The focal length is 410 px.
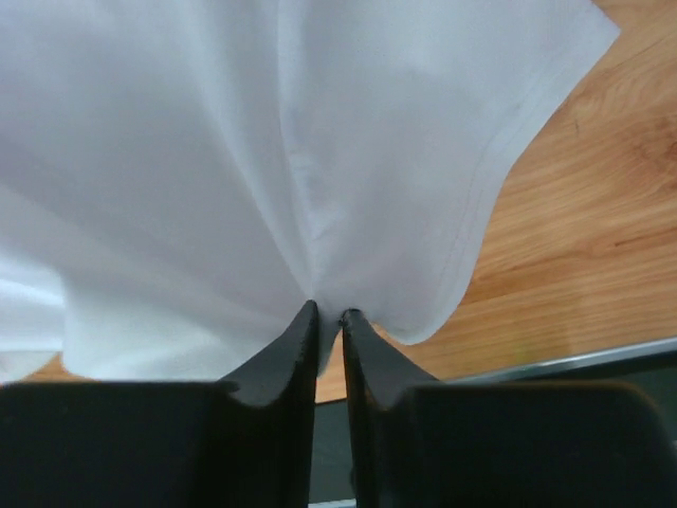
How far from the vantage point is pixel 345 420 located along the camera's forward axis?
295 mm

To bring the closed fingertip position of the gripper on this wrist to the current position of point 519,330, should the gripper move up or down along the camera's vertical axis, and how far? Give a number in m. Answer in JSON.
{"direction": "down", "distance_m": 0.026}

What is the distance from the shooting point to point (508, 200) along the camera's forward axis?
200 millimetres

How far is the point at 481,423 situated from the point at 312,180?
163mm

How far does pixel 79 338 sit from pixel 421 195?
0.201m

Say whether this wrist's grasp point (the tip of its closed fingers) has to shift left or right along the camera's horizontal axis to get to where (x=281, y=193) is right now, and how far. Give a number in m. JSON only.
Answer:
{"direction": "left", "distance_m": 0.023}

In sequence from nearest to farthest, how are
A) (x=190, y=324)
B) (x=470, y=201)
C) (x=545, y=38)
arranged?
(x=545, y=38) → (x=470, y=201) → (x=190, y=324)

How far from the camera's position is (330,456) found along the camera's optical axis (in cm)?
31.5

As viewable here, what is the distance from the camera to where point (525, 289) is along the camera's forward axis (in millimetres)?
226

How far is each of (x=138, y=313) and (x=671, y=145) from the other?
0.882 ft

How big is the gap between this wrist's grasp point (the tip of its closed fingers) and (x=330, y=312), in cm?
0.2

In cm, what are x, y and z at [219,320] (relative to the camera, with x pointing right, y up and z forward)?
(-6.0, -3.6, 21.6)

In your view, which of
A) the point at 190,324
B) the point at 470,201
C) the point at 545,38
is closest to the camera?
the point at 545,38

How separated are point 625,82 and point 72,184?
250mm

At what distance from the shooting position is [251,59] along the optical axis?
16.2 centimetres

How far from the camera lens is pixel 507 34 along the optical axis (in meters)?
0.158

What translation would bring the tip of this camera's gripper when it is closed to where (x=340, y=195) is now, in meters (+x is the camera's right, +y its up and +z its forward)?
(0.004, 0.046, 0.038)

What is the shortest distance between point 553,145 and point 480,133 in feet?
0.114

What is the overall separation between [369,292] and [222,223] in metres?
0.083

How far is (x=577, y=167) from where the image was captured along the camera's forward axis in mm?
188

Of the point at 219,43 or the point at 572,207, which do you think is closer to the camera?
the point at 219,43

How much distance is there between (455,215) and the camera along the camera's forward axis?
0.197 m

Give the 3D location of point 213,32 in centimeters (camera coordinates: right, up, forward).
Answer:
(-4.7, 8.6, 15.8)

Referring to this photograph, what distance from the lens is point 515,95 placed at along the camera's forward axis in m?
0.172

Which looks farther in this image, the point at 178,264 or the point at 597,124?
the point at 178,264

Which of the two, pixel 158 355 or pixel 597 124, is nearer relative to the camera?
pixel 597 124

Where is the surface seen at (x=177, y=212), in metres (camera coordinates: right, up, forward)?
(-0.077, 0.020, 0.200)
